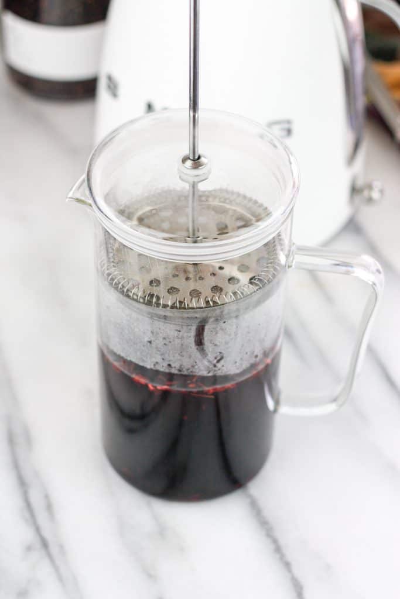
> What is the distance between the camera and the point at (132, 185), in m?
Its depth is about 0.668 m.
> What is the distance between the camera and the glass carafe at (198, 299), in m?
Its depth is about 0.629 m.
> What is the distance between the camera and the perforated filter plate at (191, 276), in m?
Its depth is about 0.642 m.
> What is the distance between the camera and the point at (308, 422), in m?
Its depth is about 0.768 m.
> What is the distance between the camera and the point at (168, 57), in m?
Its depth is about 0.760 m.
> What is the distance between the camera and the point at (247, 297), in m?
Its depth is about 0.636 m.
